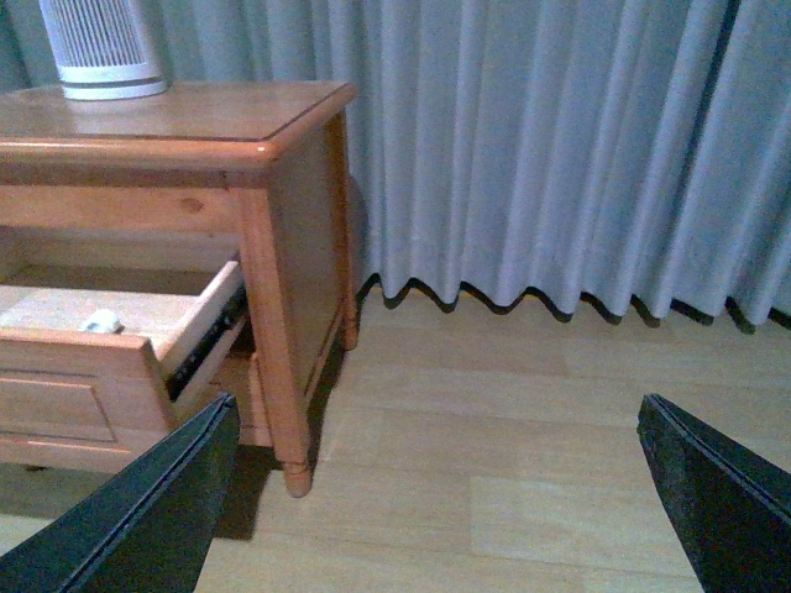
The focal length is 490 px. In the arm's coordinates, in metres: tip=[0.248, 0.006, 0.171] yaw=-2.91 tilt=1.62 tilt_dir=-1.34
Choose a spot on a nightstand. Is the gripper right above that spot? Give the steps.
Nightstand: at (286, 246)
Spot straight below the gripper: below the picture
Offset right in the picture ≈ -0.127 m
Offset up in the picture ≈ 0.409 m
Picture right, in the arm's axes = (cos(yaw), sin(yaw)) = (cos(-2.91), sin(-2.91)) = (-0.973, -0.230)
Picture up, in the arm's axes = (-sin(yaw), cos(yaw)) = (0.230, -0.973)
Move = offset right * picture right + offset up * picture up = -0.127 * (-0.973, -0.230) + 0.409 * (0.230, -0.973) = (0.218, -0.369) m
New position = tip + move = (0.248, 0.006) + (0.218, -0.369) = (0.466, -0.363) m
Length of the move = sqrt(0.218^2 + (-0.369)^2) = 0.429 m
Lined up (within 0.02 m)? 0.429 >= 0.02, so no
